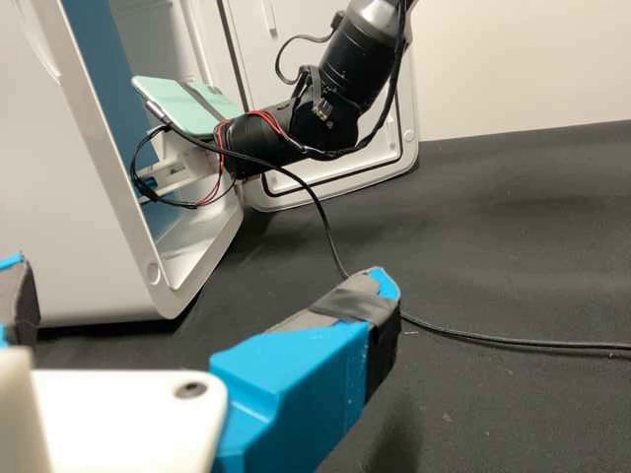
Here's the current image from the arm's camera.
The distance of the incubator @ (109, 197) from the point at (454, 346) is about 265 millimeters.
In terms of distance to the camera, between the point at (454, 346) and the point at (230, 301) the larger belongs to the point at (230, 301).
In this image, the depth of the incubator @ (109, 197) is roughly 323 millimeters.
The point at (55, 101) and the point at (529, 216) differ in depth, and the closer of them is the point at (55, 101).
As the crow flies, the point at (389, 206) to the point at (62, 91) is 369 millimeters.
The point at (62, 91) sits 289 millimeters from the camera.
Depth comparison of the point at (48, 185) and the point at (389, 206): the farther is the point at (389, 206).
